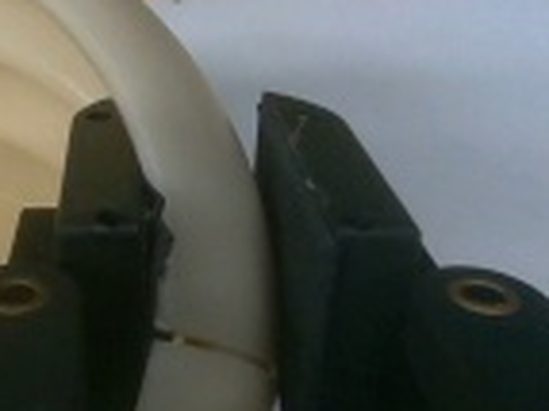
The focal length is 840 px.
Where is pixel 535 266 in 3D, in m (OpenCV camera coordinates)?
(0.052, 0.012, 0.187)

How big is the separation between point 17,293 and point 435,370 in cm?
3.4

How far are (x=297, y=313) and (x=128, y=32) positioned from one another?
0.035 meters

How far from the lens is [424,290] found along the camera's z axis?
75 mm

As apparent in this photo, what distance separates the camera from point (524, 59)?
20.8 cm

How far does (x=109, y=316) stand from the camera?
0.246 feet

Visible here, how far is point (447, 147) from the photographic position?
19.9 cm

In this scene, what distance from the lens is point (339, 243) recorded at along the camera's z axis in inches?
2.92

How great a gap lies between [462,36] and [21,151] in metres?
0.113

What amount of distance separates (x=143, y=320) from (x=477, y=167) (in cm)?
13.4

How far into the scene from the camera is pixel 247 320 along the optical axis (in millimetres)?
84

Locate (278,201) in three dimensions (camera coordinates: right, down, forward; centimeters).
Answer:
(0.0, -0.1, 8.9)

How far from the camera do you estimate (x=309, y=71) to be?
20.9 cm

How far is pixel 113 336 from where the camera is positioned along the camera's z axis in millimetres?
76

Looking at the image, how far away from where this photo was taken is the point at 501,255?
0.616ft

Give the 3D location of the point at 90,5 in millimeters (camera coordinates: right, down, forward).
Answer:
(-20, -22, 90)

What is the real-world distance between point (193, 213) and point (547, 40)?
14.9 cm

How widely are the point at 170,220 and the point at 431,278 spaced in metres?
0.025
